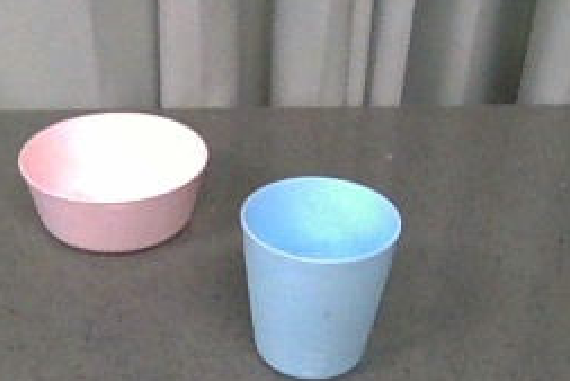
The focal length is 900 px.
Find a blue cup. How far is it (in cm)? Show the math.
Location: (323, 235)
Edges: (317, 176), (334, 376)
Size in the image = sqrt((334 - 317)^2 + (376 - 176)^2) = 201 px
True size ≈ 10.5 cm
Depth = focal length * true size / size in the image = 900 * 10.5 / 201 = 47.0 cm
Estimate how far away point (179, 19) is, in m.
0.70
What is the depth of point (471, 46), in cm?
72.6
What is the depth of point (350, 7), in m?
0.69
